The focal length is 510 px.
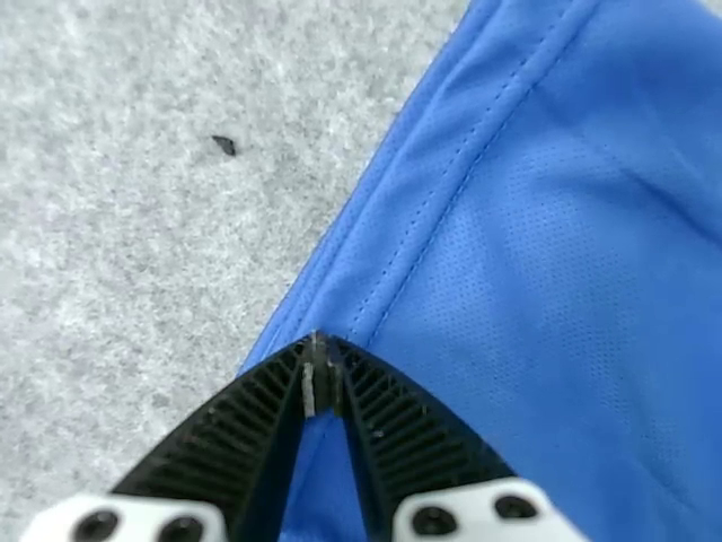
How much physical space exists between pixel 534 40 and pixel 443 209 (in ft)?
0.136

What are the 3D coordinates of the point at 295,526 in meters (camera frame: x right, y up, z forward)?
(-0.013, -0.066, 0.130)

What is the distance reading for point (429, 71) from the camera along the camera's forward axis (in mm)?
120

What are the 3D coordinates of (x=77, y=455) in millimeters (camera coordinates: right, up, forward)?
(-74, -52, 141)

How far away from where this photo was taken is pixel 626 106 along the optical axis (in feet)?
0.382

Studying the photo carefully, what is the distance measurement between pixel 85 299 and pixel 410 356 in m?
0.084

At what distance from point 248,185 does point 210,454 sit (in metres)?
0.065

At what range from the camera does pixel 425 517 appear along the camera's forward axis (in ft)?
0.243

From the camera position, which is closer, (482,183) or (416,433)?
(416,433)

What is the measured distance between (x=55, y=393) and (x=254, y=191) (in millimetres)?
76

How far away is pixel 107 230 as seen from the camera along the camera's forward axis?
0.425 feet

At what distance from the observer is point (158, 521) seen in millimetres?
72

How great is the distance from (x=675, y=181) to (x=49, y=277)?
15.4 centimetres

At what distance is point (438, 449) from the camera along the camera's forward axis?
0.291 ft

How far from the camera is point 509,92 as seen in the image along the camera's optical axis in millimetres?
115

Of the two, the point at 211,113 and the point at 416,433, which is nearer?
the point at 416,433

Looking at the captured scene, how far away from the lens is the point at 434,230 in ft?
0.400

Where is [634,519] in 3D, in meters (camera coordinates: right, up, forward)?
(0.076, -0.067, 0.136)

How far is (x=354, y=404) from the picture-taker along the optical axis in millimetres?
100

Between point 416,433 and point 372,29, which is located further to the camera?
point 372,29

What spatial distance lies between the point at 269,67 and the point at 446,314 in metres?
0.073
